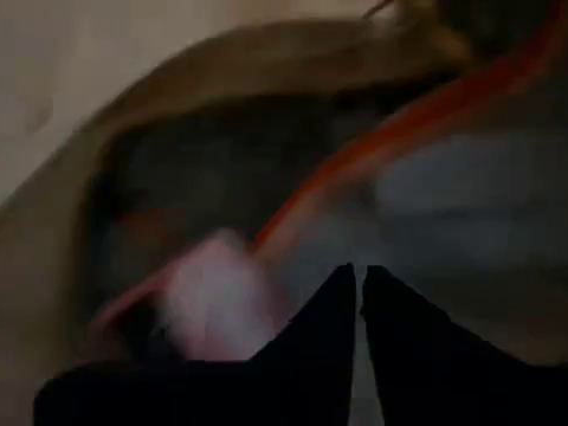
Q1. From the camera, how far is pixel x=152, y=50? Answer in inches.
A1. Around 9.9in.

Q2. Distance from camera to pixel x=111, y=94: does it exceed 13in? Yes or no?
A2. no

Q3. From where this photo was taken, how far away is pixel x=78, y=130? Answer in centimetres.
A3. Somewhere near 22.3cm.

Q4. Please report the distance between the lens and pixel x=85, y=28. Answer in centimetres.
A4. It's about 24.4cm away.

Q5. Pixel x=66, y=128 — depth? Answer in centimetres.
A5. 22.1cm from the camera.

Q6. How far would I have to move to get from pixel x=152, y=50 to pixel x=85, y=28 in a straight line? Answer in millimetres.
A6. Best guess: 38mm.

